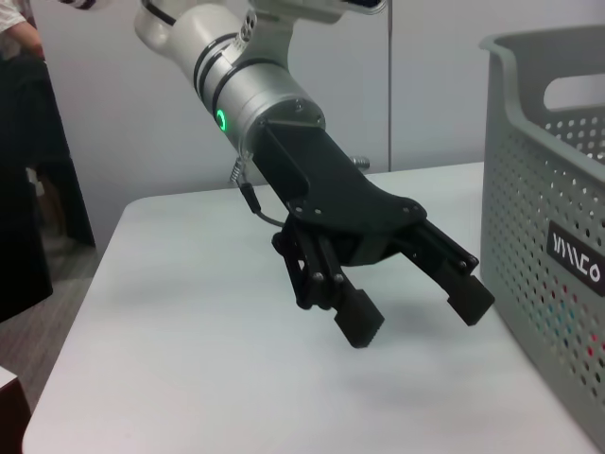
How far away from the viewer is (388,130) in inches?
27.58

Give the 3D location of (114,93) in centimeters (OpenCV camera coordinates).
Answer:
(-22.0, -15.6, 65.7)

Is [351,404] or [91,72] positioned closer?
[351,404]

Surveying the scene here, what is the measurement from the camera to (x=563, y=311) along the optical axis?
0.326m

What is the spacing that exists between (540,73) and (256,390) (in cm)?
31.0

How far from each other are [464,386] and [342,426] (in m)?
0.085

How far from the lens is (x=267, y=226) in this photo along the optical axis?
23.58 inches

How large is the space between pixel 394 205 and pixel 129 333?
0.245 metres

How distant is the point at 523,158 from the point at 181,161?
45.2cm

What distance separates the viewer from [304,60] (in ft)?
2.146

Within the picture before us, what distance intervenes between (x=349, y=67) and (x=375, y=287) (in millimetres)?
296

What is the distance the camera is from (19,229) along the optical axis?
64.4 centimetres

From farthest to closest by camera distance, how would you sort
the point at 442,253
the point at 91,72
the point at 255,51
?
the point at 91,72 > the point at 255,51 > the point at 442,253

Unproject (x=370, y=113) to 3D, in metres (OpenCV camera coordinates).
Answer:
(0.074, -0.141, 0.689)

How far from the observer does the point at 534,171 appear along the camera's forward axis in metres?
0.339

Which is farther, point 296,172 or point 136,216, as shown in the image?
point 136,216

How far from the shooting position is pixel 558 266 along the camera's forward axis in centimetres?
32.6

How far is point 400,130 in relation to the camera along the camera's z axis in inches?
27.62

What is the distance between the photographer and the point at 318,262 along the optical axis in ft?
0.966

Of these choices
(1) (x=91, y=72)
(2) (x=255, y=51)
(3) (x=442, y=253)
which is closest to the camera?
(3) (x=442, y=253)

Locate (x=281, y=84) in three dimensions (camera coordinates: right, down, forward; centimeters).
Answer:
(-1.7, -9.3, 36.7)

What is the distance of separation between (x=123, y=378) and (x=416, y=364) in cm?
20.4
